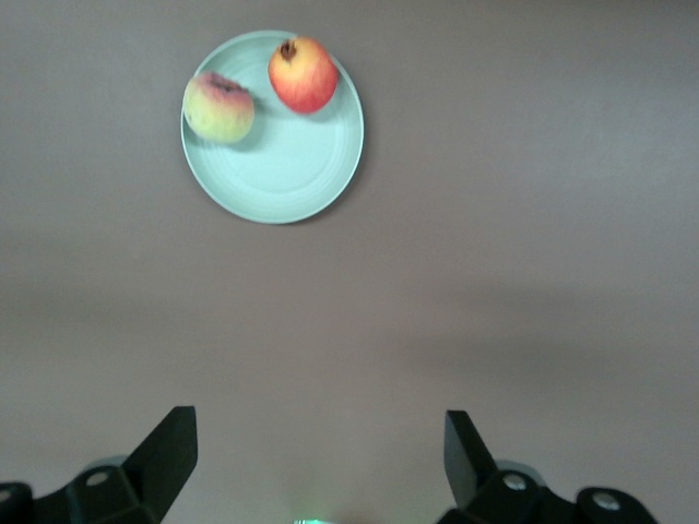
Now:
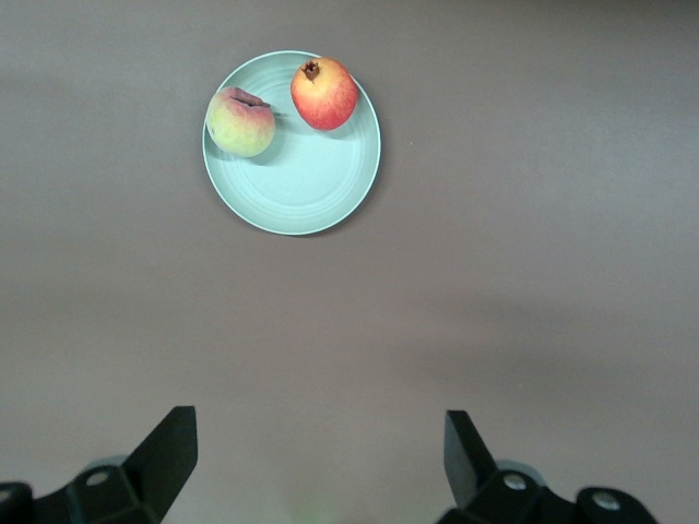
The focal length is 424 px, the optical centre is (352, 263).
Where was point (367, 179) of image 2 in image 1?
[351, 164]
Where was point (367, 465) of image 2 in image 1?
[363, 454]
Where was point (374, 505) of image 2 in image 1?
[371, 494]
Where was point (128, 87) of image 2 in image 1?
[102, 76]
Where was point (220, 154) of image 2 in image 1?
[199, 142]
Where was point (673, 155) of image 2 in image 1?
[666, 128]
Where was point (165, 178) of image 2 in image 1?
[145, 169]
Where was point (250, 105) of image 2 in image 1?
[227, 90]
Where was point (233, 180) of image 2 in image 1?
[214, 169]
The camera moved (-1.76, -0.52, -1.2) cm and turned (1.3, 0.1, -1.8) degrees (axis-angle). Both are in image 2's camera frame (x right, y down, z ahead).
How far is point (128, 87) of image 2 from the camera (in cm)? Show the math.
Match in image 1: (102, 76)
Lens distortion: small
Without the rotation = (102, 76) rotated by (-1.3, -0.1, 1.8) degrees = (109, 80)
Parallax in x = 109 − 128 = -19 px
Pixels from centre = 109 − 352 = -243 px
Depth = (focal length × move right − pixels from centre × move ahead) ÷ parallax = (424 × (-1.76) − (-243) × (-1.2)) ÷ (-19) = (-746.24 − 291.6) ÷ (-19) = -1037.84 ÷ (-19) = 54.6 cm
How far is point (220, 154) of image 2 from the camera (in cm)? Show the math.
Match in image 1: (199, 142)
Lens distortion: small
Without the rotation = (199, 142) rotated by (-1.3, -0.1, 1.8) degrees = (203, 148)
Parallax in x = 203 − 220 = -17 px
Pixels from centre = 203 − 352 = -149 px
Depth = (focal length × move right − pixels from centre × move ahead) ÷ parallax = (424 × (-1.76) − (-149) × (-1.2)) ÷ (-17) = (-746.24 − 178.8) ÷ (-17) = -925.04 ÷ (-17) = 54.4 cm
